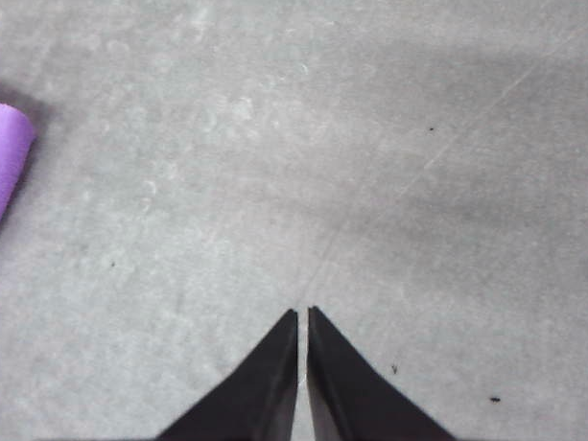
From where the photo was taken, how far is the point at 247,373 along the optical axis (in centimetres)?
8.8

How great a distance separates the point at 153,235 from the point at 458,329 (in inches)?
7.92

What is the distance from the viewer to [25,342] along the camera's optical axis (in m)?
0.306

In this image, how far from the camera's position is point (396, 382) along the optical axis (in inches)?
9.55

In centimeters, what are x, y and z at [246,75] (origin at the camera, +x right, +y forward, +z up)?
(-3.3, 30.4, 10.2)

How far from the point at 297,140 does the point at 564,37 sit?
0.171 metres

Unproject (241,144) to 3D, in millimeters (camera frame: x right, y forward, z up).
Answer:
(-36, 295, 52)

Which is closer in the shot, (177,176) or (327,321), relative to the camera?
(327,321)

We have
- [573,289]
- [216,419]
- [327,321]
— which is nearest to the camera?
[216,419]

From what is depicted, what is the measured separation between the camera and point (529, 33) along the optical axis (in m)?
0.262

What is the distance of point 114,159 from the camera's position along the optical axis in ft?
1.040

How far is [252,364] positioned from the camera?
92mm

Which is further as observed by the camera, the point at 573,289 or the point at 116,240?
the point at 116,240

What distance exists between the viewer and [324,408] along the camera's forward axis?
8.8cm

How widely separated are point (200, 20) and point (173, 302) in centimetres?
20.4

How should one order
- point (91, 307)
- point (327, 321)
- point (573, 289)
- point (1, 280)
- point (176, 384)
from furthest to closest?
point (1, 280), point (91, 307), point (176, 384), point (573, 289), point (327, 321)

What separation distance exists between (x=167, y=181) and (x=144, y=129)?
0.148 ft

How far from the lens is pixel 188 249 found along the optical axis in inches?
11.39

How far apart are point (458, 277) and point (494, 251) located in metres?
0.025

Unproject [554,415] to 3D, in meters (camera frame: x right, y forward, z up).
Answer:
(0.134, 0.221, -0.100)

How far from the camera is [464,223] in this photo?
0.819 ft

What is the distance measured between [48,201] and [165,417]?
0.177 metres

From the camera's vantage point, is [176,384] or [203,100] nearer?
[176,384]
